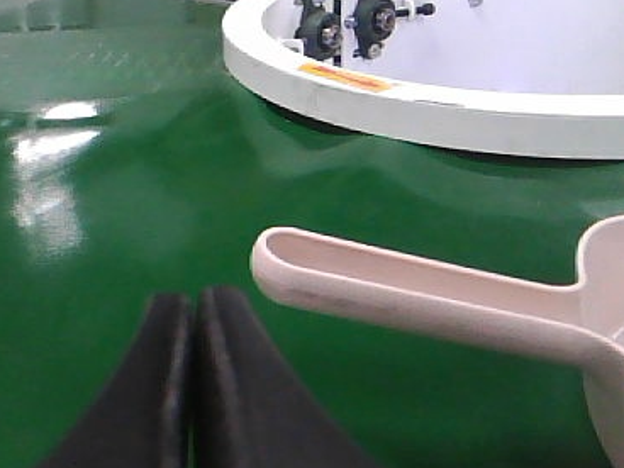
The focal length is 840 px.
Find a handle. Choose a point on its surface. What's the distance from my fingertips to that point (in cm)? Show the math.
Where the fingertips would meet: at (192, 346), depth ≈ 12.0 cm
Handle: at (304, 268), depth ≈ 27.9 cm
Ahead = object depth - fingertip depth = 27.9 - 12.0 = 15.9 cm
Right of the fingertips ≈ 3.8 cm
Down from the fingertips ≈ 1.4 cm
Straight-line distance = √(ahead² + right² + down²) = √(15.9² + 3.8² + 1.4²) = 16.4 cm
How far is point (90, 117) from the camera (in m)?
0.692
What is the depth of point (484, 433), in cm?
33.5
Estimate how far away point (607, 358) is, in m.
0.277
